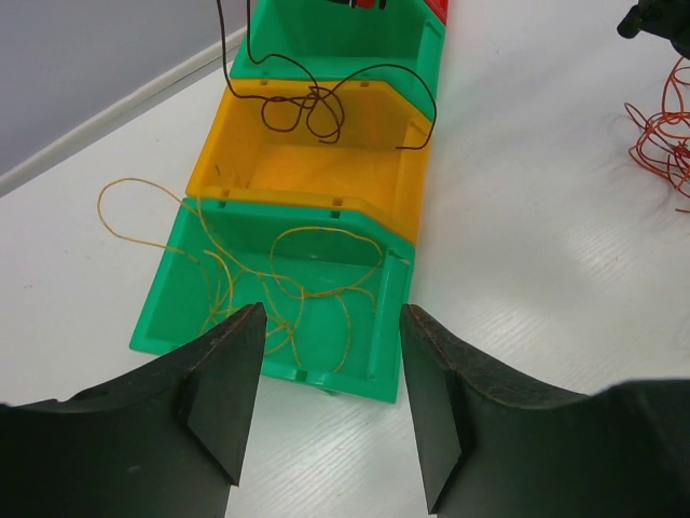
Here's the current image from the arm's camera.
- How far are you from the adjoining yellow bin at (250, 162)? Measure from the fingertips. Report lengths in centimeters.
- 29.3 cm
